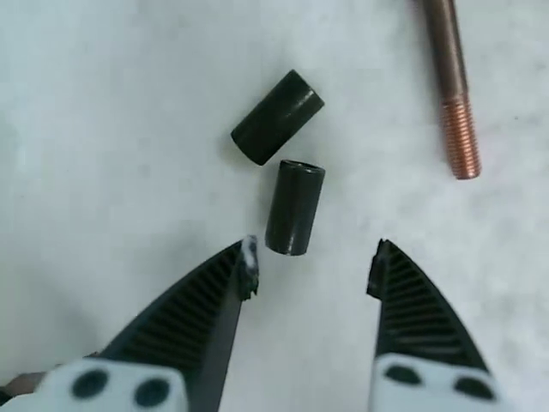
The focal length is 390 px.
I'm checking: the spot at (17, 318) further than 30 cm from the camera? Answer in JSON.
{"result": false}

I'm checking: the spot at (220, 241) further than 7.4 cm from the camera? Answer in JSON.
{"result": true}

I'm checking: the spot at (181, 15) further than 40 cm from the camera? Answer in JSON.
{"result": false}

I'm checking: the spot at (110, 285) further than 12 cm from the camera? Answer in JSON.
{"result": true}

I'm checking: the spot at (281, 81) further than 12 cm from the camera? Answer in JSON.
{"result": true}

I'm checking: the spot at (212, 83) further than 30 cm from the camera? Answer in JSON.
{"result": false}

